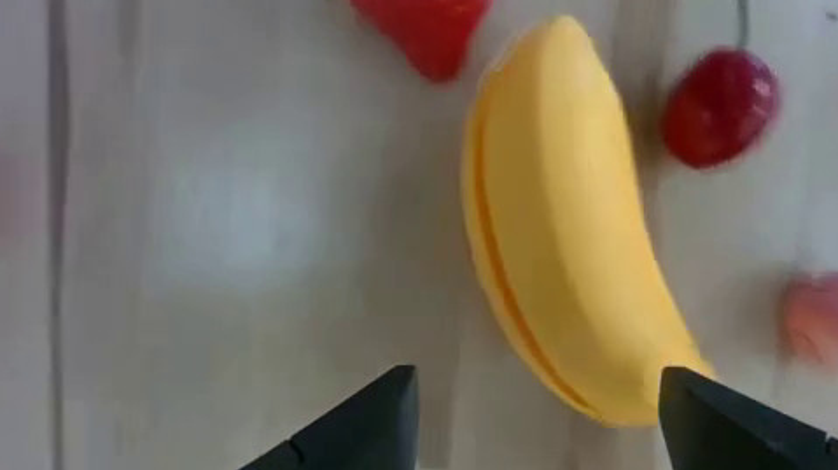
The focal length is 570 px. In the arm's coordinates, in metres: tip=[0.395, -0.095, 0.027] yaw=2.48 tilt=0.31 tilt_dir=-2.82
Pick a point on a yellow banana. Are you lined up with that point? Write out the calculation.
Yellow banana: pixel (576, 226)
Where the gripper would land: (542, 378)
Error right in the picture ≈ 0.004 m
Error up in the picture ≈ 0.031 m
Picture right, in the arm's axes = (cos(yaw), sin(yaw)) = (cos(2.48), sin(2.48)) = (-0.789, 0.614)
Picture up, in the arm's axes = (-sin(yaw), cos(yaw)) = (-0.614, -0.789)
Move = error right * picture right + error up * picture up = 0.004 * (-0.789, 0.614) + 0.031 * (-0.614, -0.789) = (-0.022, -0.022) m
Goal = tip + move = (0.395, -0.095) + (-0.022, -0.022) = (0.373, -0.117) m
Length of the move = sqrt((-0.022)^2 + (-0.022)^2) = 0.031 m
Lined up (within 0.02 m)? 0.031 >= 0.02, so no
